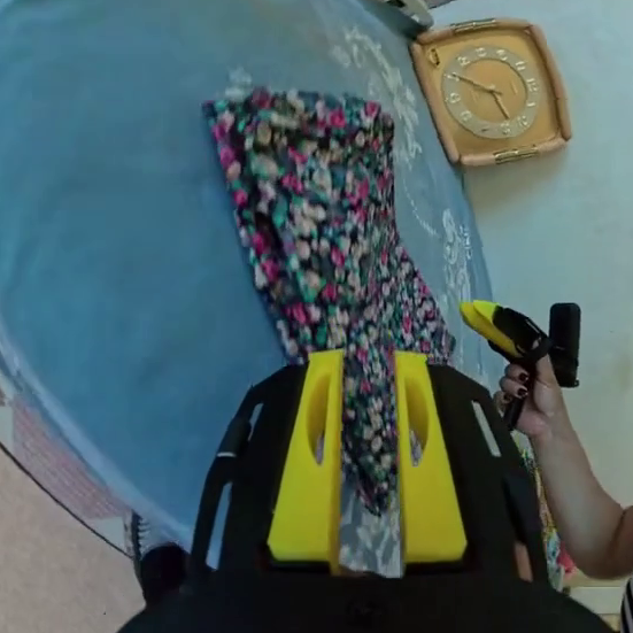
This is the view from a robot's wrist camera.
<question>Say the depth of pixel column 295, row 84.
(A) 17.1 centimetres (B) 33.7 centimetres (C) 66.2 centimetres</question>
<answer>(B)</answer>
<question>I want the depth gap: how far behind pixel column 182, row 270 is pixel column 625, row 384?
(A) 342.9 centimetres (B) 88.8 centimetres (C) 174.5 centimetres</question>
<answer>(B)</answer>
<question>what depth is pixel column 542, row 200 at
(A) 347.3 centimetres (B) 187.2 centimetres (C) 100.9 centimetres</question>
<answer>(C)</answer>
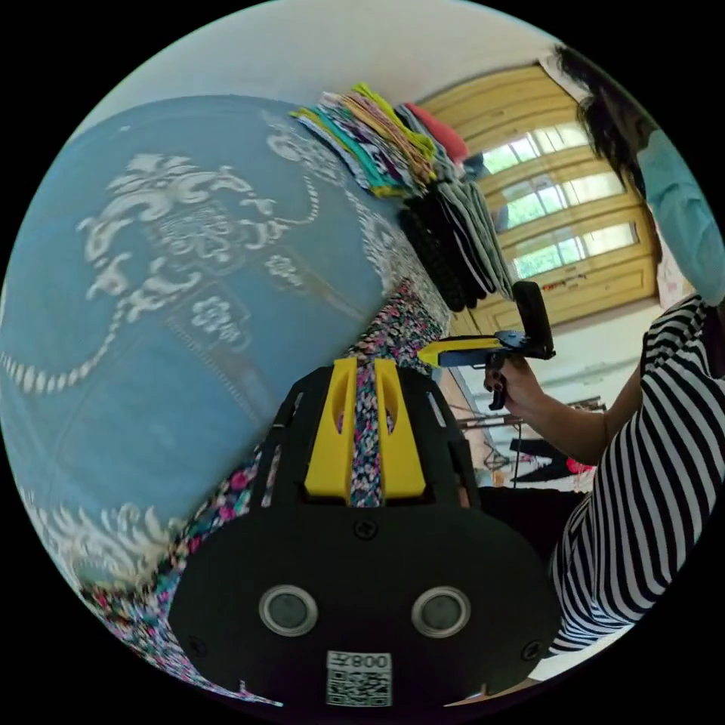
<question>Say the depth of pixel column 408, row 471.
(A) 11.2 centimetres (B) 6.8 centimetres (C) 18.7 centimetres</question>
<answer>(B)</answer>
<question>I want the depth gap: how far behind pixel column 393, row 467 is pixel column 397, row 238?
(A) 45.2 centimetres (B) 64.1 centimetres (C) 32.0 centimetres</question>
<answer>(B)</answer>
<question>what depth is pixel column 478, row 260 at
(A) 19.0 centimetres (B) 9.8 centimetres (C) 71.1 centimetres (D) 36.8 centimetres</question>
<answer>(C)</answer>
